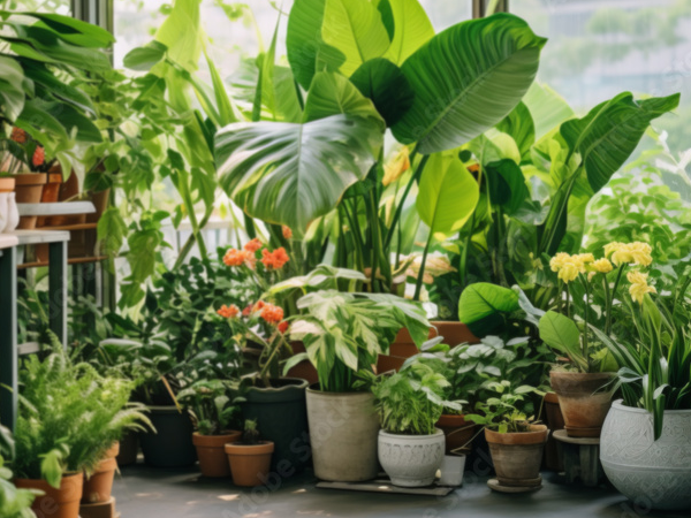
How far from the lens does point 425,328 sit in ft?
11.1

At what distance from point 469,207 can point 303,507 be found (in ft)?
4.21

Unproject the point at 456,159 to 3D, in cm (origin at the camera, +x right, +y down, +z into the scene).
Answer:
(41, -37, 371)

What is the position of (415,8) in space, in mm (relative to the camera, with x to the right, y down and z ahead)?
(257, -925, 3698)

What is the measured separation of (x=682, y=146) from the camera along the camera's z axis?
404 cm

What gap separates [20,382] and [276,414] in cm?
95

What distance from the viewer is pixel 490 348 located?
3.49 meters

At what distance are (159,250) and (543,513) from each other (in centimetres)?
193

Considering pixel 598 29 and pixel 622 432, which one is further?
pixel 598 29

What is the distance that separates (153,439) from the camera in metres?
3.59

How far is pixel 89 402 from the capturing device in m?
2.66

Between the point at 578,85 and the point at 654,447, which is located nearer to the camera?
the point at 654,447

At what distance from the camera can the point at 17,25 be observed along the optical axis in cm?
259

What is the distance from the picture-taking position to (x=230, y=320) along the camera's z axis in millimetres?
3436

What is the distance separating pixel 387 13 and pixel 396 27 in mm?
82

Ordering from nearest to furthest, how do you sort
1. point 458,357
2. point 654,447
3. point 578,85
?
point 654,447
point 458,357
point 578,85

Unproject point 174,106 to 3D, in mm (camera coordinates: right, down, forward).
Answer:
(-649, -579, 3800)

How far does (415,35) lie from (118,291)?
167 cm

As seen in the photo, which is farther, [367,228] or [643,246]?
[367,228]

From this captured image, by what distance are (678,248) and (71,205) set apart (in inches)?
83.4

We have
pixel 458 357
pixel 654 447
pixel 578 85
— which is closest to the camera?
pixel 654 447

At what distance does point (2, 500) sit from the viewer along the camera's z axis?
6.46ft

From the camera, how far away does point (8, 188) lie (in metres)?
2.53
